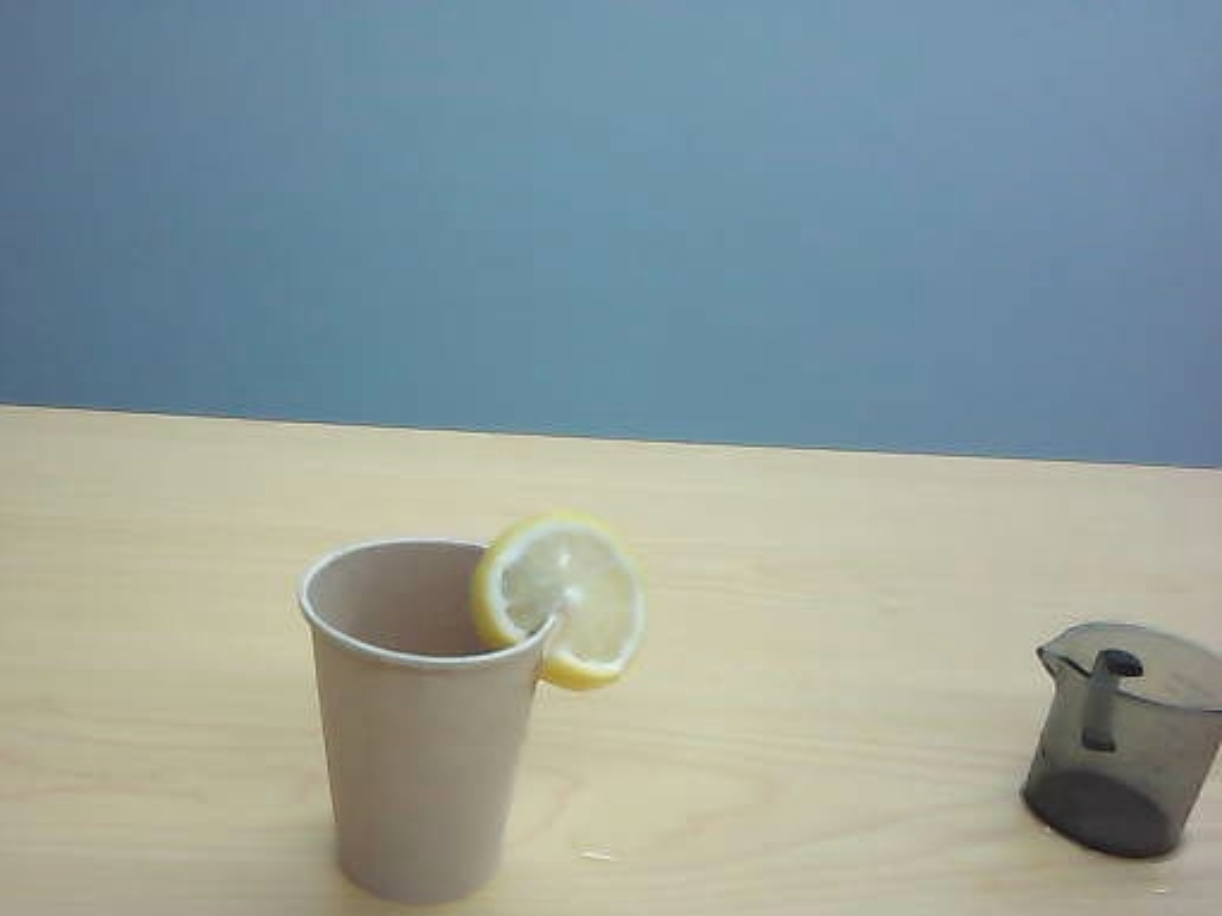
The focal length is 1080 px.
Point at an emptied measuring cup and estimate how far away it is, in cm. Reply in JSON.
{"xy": [1134, 718], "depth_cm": 34.7}
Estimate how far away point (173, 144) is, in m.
0.647
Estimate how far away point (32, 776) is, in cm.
37.8
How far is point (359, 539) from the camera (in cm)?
56.5
